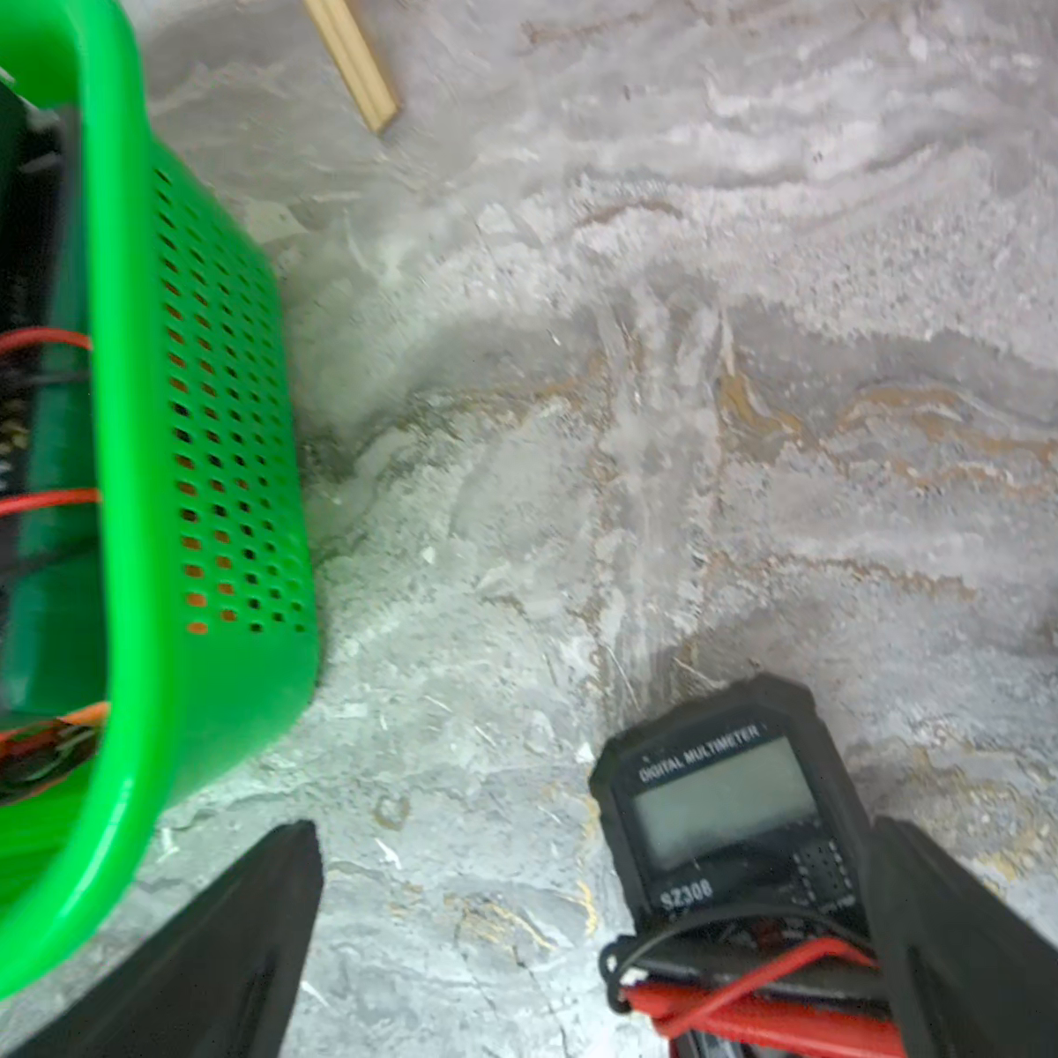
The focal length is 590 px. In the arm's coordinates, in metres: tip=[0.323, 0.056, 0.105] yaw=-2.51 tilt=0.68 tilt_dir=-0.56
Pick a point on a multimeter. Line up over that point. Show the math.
Multimeter: at (727, 814)
Spot straight below the gripper: (674, 765)
Gap right in the image ≈ 0.014 m
Gap up in the image ≈ -0.010 m
Image right, in the arm's axes = (cos(yaw), sin(yaw)) = (cos(-2.51), sin(-2.51)) = (-0.807, -0.590)
Image up, in the arm's axes = (-sin(yaw), cos(yaw)) = (0.590, -0.807)
Move = gap right · image right + gap up · image up = 0.014 · (-0.807, -0.590) + (-0.010) · (0.590, -0.807) = (-0.017, 0.000) m
Target = tip + move = (0.323, 0.056) + (-0.017, 0.000) = (0.306, 0.056) m
Distance to move = √((-0.017)² + 0.000²) = 0.017 m
Already lined up (within 0.02 m)? 0.017 < 0.02, so yes
